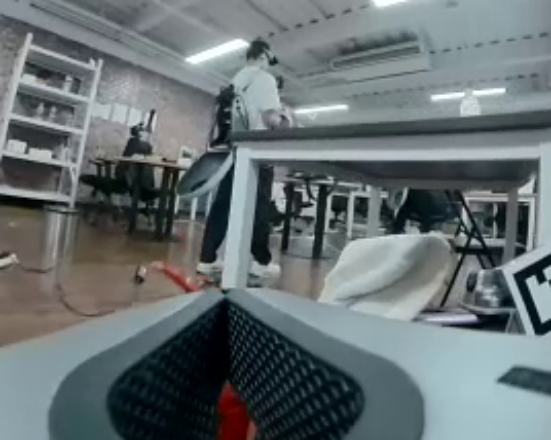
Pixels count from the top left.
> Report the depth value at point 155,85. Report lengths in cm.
Maybe 446.9 cm.
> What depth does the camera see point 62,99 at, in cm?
Estimated at 309.7 cm.
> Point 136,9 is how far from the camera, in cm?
The depth is 337.1 cm.
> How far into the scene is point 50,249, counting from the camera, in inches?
Its depth is about 66.4 in.
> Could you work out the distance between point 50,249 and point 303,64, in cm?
They're about 494.5 cm apart.
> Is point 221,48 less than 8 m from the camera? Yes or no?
yes
